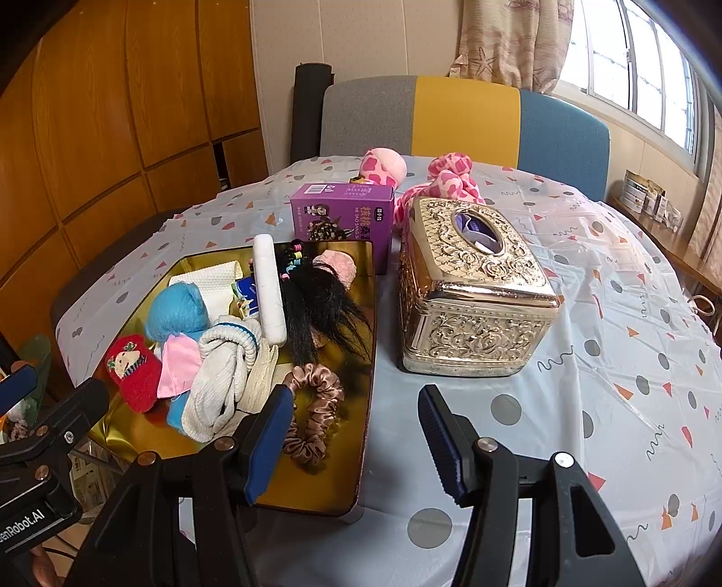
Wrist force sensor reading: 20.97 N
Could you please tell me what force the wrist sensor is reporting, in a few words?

20.97 N

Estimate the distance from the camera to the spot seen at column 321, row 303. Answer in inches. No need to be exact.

about 9 inches

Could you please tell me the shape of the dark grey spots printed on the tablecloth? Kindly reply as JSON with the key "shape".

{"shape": "round"}

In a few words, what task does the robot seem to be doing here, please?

Sorting small household items

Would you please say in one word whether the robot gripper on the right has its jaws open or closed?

Open

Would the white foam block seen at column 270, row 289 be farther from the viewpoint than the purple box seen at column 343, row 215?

no

